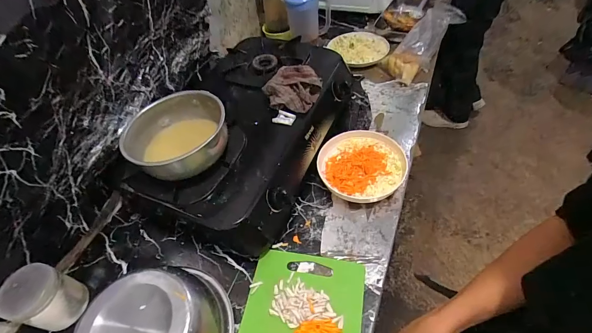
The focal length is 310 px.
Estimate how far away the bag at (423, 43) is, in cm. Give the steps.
Edge pixels: (456, 8), (394, 77)
Actual span ≈ 26.0 cm
Apparent span = √((456 - 394)² + (77 - 8)²) = 93 px
Distance from the camera = focal length · actual span / apparent span = 310 · 26.0 / 93 = 86.7 cm
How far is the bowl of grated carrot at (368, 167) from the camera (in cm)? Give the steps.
Edge pixels: (316, 167), (408, 167)
Actual span ≈ 20.4 cm
Apparent span = 408 - 316 = 92 px
Distance from the camera = focal length · actual span / apparent span = 310 · 20.4 / 92 = 68.7 cm
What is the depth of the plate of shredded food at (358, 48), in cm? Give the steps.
Edge pixels: (326, 47), (389, 47)
Actual span ≈ 19.3 cm
Apparent span = 389 - 326 = 63 px
Distance from the camera = focal length · actual span / apparent span = 310 · 19.3 / 63 = 95.0 cm
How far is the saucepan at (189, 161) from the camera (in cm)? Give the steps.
Edge pixels: (120, 137), (228, 136)
Actual span ≈ 20.7 cm
Apparent span = √((228 - 120)² + (137 - 136)²) = 108 px
Distance from the camera = focal length · actual span / apparent span = 310 · 20.7 / 108 = 59.4 cm
